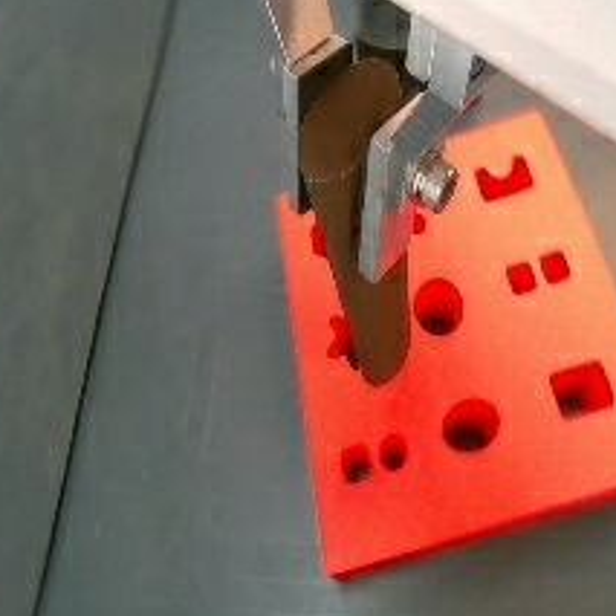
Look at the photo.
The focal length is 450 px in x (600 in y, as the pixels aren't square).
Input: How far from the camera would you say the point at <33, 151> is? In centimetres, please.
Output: 42.9 centimetres or so.
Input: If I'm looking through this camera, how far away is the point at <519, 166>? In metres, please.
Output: It's about 0.363 metres away.
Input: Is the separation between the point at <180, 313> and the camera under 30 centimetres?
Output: no
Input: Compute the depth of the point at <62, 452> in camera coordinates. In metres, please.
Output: About 0.389 metres from the camera.
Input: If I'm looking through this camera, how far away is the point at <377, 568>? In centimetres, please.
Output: Its depth is about 32.2 centimetres.
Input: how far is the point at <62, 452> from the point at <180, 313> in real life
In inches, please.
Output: Around 5.2 inches, point to point.
